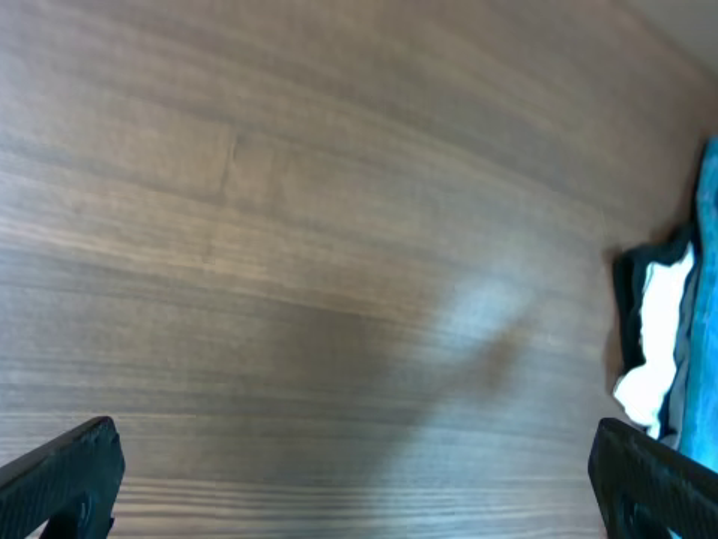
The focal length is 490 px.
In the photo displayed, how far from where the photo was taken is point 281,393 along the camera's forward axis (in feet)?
1.071

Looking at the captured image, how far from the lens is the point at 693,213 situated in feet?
1.893

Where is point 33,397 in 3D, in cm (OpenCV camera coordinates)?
(-17.5, 6.9, 25.9)

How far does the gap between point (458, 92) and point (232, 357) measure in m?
0.278

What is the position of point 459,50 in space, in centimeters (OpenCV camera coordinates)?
(8.5, -18.4, 40.7)

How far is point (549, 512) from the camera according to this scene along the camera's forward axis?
45.1cm

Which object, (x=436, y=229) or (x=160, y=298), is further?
(x=436, y=229)

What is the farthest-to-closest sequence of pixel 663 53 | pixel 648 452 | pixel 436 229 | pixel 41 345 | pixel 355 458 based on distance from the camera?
pixel 663 53
pixel 436 229
pixel 355 458
pixel 41 345
pixel 648 452

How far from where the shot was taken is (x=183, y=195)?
298mm

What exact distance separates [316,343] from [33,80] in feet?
0.745

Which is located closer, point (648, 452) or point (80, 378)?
point (648, 452)

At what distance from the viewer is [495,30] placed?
0.427 meters

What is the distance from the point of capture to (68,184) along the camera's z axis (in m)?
0.269

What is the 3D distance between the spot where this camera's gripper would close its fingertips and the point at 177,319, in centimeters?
22.9

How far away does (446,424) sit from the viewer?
393 mm

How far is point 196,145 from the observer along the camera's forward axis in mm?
303

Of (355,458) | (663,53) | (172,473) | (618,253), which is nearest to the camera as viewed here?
(172,473)

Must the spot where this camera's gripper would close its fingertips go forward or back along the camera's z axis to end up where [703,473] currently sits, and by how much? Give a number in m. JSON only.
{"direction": "back", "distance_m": 0.025}

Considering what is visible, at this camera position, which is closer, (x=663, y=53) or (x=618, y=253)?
(x=618, y=253)

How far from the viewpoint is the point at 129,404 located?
281 mm

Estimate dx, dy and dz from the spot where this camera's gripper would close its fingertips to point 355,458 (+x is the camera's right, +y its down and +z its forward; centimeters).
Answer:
(-0.2, 10.4, 25.8)

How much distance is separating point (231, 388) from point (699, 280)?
1.711 ft

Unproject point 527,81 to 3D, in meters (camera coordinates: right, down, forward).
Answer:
(0.155, -0.173, 0.444)

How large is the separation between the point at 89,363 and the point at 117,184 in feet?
0.338

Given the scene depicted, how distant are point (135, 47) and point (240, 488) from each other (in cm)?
28.0

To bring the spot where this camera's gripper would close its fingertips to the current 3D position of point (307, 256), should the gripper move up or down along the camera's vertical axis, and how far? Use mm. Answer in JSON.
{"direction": "up", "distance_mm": 43}

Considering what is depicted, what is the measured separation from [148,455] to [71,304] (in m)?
0.099
